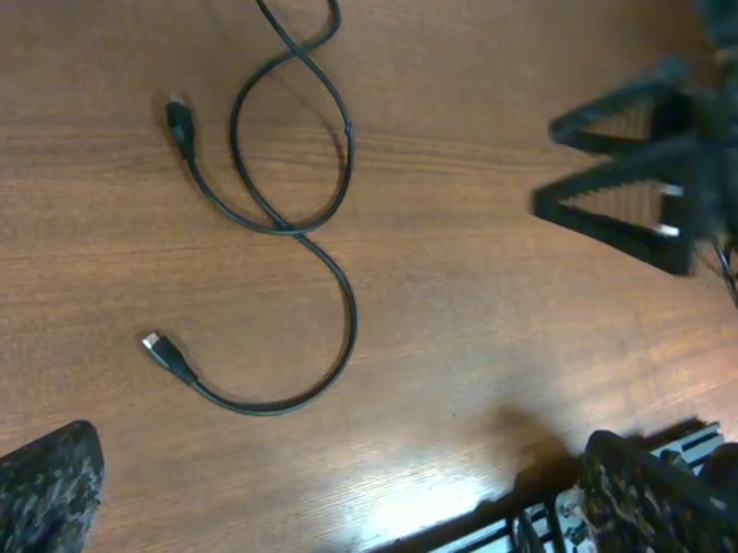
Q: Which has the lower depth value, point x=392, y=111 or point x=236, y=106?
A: Point x=236, y=106 is nearer the lens.
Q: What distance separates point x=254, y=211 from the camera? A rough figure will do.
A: Depth: 16 inches.
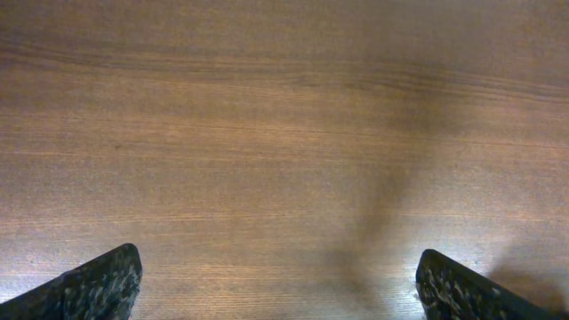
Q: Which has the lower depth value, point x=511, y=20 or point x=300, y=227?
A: Point x=300, y=227 is nearer the lens.
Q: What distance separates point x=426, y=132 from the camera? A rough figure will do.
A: Depth: 16 inches.
